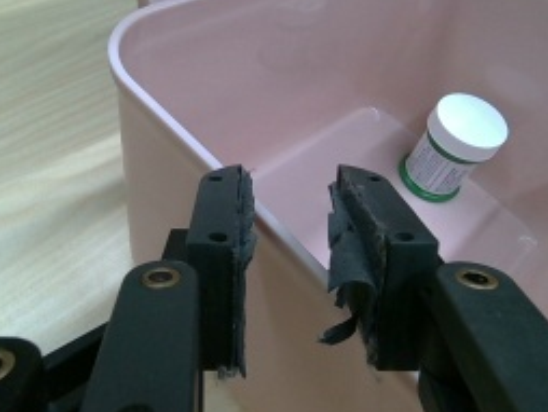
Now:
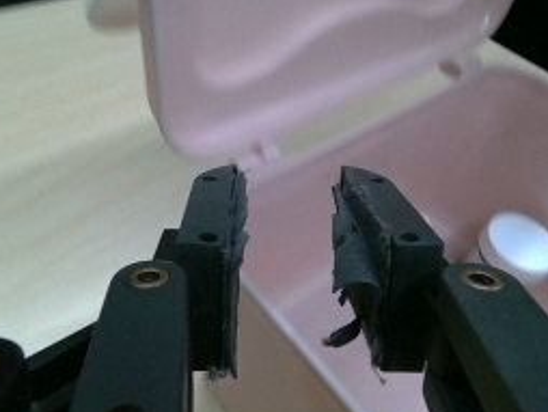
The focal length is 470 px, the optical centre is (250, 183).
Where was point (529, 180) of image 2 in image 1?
[479, 56]
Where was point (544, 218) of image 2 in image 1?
[494, 97]
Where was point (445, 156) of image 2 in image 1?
[393, 36]
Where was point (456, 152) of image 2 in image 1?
[404, 31]
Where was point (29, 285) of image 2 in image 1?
out of view
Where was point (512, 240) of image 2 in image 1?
[460, 118]
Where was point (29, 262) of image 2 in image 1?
out of view
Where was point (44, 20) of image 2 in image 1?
out of view
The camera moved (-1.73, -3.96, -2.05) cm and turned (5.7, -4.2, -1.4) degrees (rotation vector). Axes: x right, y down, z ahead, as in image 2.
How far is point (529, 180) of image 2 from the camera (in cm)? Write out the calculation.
Match in image 1: (479, 56)
Lens distortion: small
Corrected for the turn = (479, 56) rotated by (-5.7, 4.2, 1.4) degrees = (520, 107)
Disparity in y = 107 − 180 = -73 px
Pixels from centre = 107 − 183 = -76 px
Depth = (focal length × move down − pixels from centre × move ahead) ÷ disparity = (470 × (-3.96) − (-76) × (-2.05)) ÷ (-73) = (-1861.2 − 155.8) ÷ (-73) = -2017 ÷ (-73) = 27.6 cm
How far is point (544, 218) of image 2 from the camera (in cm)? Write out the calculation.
Match in image 1: (494, 97)
Lens distortion: small
Corrected for the turn = (494, 97) rotated by (-5.7, 4.2, 1.4) degrees = (538, 149)
Disparity in y = 149 − 218 = -69 px
Pixels from centre = 149 − 183 = -34 px
Depth = (focal length × move down − pixels from centre × move ahead) ÷ disparity = (470 × (-3.96) − (-34) × (-2.05)) ÷ (-69) = (-1861.2 − 69.7) ÷ (-69) = -1930.9 ÷ (-69) = 28.0 cm
